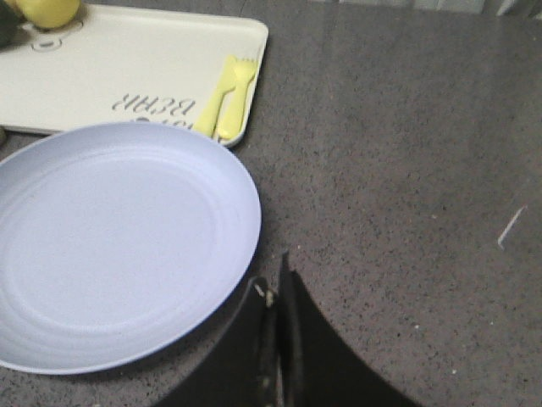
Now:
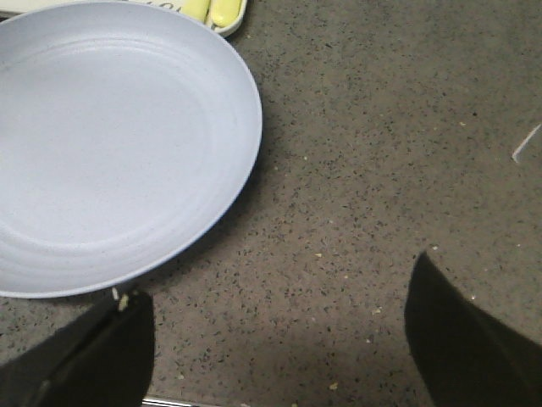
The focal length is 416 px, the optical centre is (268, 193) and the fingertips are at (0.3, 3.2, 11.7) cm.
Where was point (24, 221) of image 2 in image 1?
[50, 306]
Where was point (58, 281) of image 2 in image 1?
[77, 360]
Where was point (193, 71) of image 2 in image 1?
[201, 175]
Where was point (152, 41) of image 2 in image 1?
[167, 152]
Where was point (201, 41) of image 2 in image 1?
[208, 152]
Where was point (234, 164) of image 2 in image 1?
[236, 254]
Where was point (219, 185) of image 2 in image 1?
[223, 272]
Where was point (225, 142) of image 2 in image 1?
[229, 235]
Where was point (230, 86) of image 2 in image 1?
[233, 187]
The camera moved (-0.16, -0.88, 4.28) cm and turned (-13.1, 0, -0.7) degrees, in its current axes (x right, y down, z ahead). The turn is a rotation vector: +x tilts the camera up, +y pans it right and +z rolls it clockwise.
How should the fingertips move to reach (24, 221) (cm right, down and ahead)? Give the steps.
Same point in image 1: (50, 306)
Lens distortion: small
With the camera's turn undone = (50, 306) rotated by (13.1, 0, 0.7) degrees = (57, 206)
Disparity in x = 57 - 24 = 33 px
Pixels from centre = 57 - 268 = -211 px
Depth = (focal length * move right - pixels from centre * move ahead) / disparity = (416 * (-0.16) - (-211) * 4.28) / 33 = (-66.56 - (-903.08)) / 33 = 836.52 / 33 = 25.3 cm
Right of the camera = (x - centre x) * depth / focal length = (24 - 268) * 25.3 / 416 = -14.8 cm
Down from the camera = (y - centre y) * depth / focal length = (221 - 193) * 25.3 / 416 = 1.7 cm
From the fingertips = (right, down, depth) - fingertips = (-14.8, 1.7, 25.3) - (0.3, 3.2, 11.7) = (-15.1, -1.5, 13.6) cm
Between the fingers? no
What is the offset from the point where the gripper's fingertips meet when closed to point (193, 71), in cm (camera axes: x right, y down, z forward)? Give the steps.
Same point in image 1: (201, 175)
Lens distortion: small
With the camera's turn undone = (201, 175) rotated by (13.1, 0, 0.7) degrees = (199, 76)
Disparity in x = 199 - 193 = 6 px, too small to triangulate
Depth by eye ≈ 31.0 cm
Right of the camera = (x - centre x) * depth / focal length = (193 - 268) * 31.0 / 416 = -5.6 cm
Down from the camera = (y - centre y) * depth / focal length = (71 - 193) * 31.0 / 416 = -9.1 cm
From the fingertips = (right, down, depth) - fingertips = (-5.6, -9.1, 31.0) - (0.3, 3.2, 11.7) = (-5.9, -12.3, 19.3) cm
Between the fingers? no
